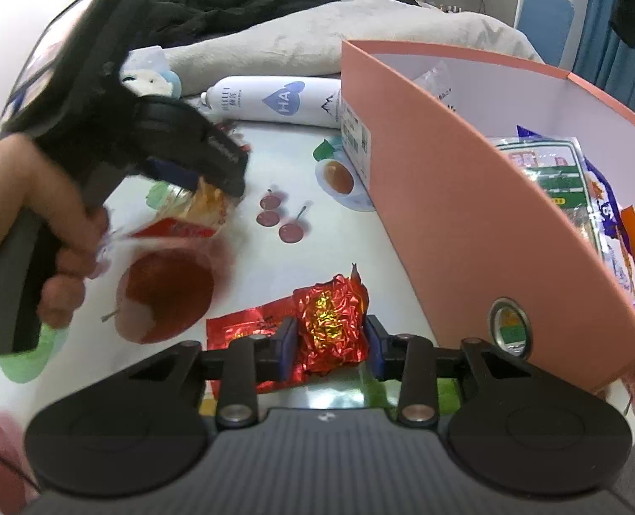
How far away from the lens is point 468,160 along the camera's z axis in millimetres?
105

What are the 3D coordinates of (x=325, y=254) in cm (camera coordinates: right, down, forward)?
(0.6, -0.2, 21.7)

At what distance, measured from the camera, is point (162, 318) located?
0.608 ft

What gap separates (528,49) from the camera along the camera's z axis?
536 millimetres

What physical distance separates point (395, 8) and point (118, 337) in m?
0.865

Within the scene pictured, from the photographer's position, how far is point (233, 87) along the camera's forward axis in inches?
12.79

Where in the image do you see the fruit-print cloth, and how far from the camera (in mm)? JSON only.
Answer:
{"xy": [281, 263], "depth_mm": 213}

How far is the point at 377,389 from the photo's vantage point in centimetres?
15.2

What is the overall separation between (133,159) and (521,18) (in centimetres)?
201.8

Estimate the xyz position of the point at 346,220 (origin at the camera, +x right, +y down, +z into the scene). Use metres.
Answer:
(0.023, -0.029, 0.240)

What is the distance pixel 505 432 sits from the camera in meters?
0.045

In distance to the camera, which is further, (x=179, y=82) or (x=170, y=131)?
(x=179, y=82)

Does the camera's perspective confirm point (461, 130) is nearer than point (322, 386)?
Yes

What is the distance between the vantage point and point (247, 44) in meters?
0.402

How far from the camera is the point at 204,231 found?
23.1cm

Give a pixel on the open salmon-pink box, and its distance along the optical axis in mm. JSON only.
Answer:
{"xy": [448, 200], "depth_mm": 128}

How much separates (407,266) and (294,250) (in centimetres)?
8.0

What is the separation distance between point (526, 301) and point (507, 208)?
0.106 ft

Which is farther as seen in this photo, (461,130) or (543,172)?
(543,172)
